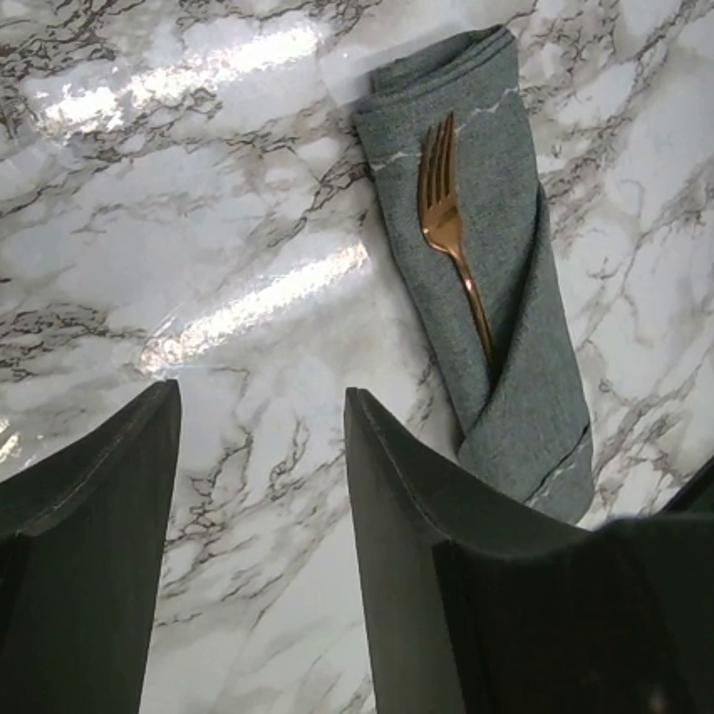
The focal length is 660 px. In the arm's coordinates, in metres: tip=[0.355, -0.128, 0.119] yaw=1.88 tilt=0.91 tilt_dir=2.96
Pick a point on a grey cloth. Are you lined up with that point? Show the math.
Grey cloth: at (525, 421)
Spot straight below the gripper: (119, 346)
Offset right in the image ≈ 0.196 m
Offset up in the image ≈ -0.050 m
Image right, in the arm's axes = (cos(yaw), sin(yaw)) = (cos(1.88), sin(1.88)) = (-0.304, 0.953)
Image up, in the arm's axes = (-sin(yaw), cos(yaw)) = (-0.953, -0.304)
Move = offset right × image right + offset up × image up = 0.196 × (-0.304, 0.953) + (-0.050) × (-0.953, -0.304) = (-0.012, 0.202) m
Target = tip + move = (0.355, -0.128) + (-0.012, 0.202) = (0.343, 0.074) m
Distance to move = √((-0.012)² + 0.202²) = 0.202 m
Lined up (within 0.02 m)? 0.202 ≥ 0.02, so no
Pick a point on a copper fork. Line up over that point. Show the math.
Copper fork: at (439, 212)
Spot straight below the gripper: (119, 346)
Offset right in the image ≈ 0.140 m
Offset up in the image ≈ 0.052 m
Image right, in the arm's axes = (cos(yaw), sin(yaw)) = (cos(1.88), sin(1.88)) = (-0.304, 0.953)
Image up, in the arm's axes = (-sin(yaw), cos(yaw)) = (-0.953, -0.304)
Move = offset right × image right + offset up × image up = 0.140 × (-0.304, 0.953) + 0.052 × (-0.953, -0.304) = (-0.092, 0.118) m
Target = tip + move = (0.355, -0.128) + (-0.092, 0.118) = (0.263, -0.010) m
Distance to move = √((-0.092)² + 0.118²) = 0.150 m
Lined up before moving (within 0.02 m)? 0.150 ≥ 0.02, so no
